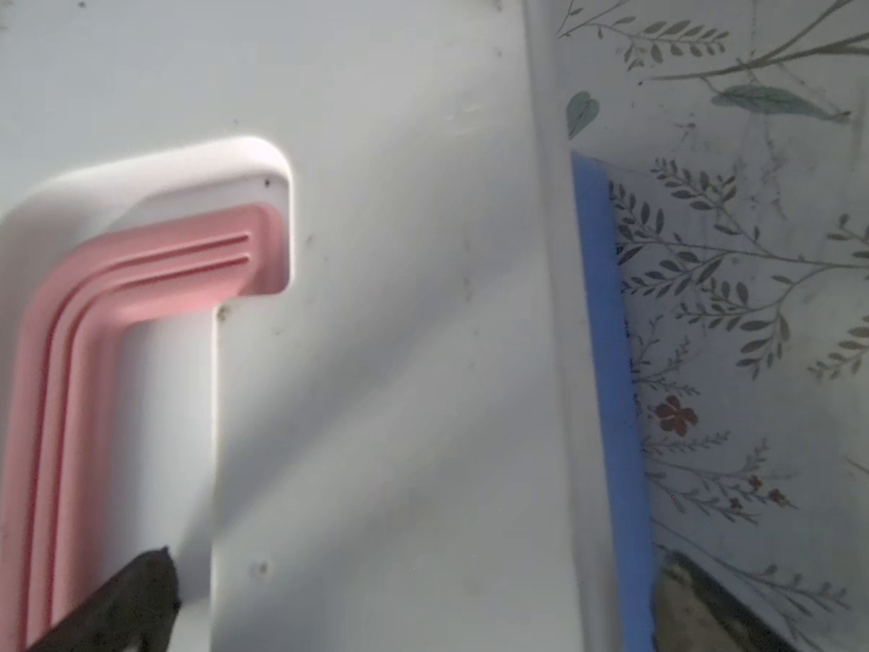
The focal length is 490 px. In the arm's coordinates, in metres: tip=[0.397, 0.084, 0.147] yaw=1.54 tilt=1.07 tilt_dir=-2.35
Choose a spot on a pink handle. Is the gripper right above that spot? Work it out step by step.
Pink handle: at (104, 344)
Where the gripper would land: (408, 580)
Error right in the image ≈ -0.038 m
Error up in the image ≈ 0.043 m
Image right, in the arm's axes = (cos(yaw), sin(yaw)) = (cos(1.54), sin(1.54)) = (0.031, 1.000)
Image up, in the arm's axes = (-sin(yaw), cos(yaw)) = (-1.000, 0.031)
Move = error right · image right + error up · image up = -0.038 · (0.031, 1.000) + 0.043 · (-1.000, 0.031) = (-0.044, -0.037) m
Goal = tip + move = (0.397, 0.084) + (-0.044, -0.037) = (0.353, 0.047) m
Length of the move = √((-0.044)² + (-0.037)²) = 0.057 m
Lined up (within 0.02 m)? 0.057 ≥ 0.02, so no
